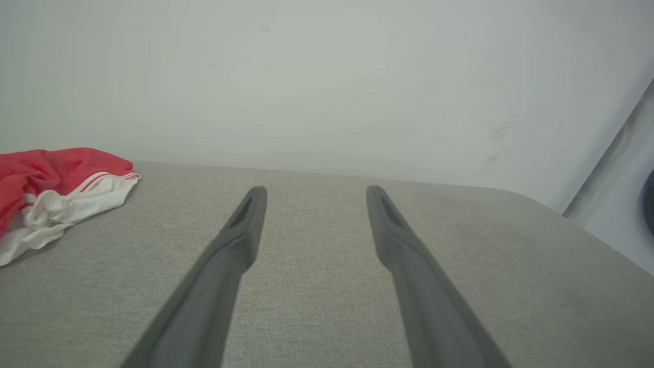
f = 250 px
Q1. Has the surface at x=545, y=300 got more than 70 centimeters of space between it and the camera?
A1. No

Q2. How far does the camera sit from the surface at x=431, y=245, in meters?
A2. Approx. 0.340 meters

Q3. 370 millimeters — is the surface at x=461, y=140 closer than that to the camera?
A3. No

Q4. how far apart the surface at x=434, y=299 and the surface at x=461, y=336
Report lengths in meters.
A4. Approx. 0.010 meters

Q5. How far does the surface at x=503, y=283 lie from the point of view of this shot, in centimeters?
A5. Approx. 29.9 centimeters

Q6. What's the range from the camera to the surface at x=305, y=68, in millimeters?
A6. Approx. 589 millimeters

